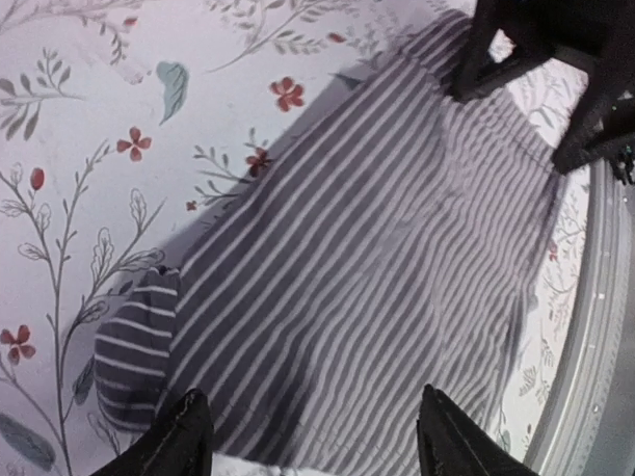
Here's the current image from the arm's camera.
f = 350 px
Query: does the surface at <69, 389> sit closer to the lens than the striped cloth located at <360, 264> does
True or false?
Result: True
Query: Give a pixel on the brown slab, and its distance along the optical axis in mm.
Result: I can't answer that: there isn't a brown slab in the photo.
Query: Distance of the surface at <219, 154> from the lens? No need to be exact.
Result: It's roughly 128 mm from the lens.
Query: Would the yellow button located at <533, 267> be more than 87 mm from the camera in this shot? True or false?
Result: I don't see a yellow button.
